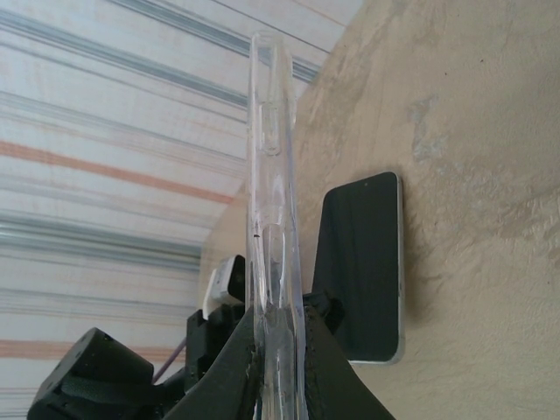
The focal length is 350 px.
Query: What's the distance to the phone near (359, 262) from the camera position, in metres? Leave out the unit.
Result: 0.255
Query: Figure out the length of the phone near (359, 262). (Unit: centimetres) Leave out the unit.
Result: 14.2
